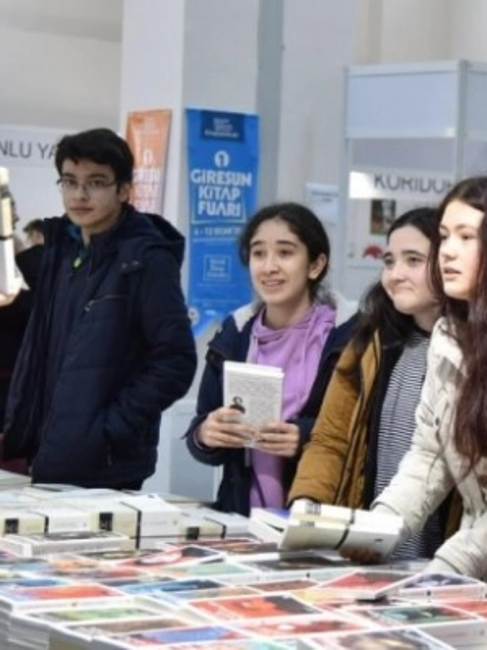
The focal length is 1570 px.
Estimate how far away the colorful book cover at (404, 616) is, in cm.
250.2
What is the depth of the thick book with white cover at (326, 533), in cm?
299.2
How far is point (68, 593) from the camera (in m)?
2.582
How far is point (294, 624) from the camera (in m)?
2.392
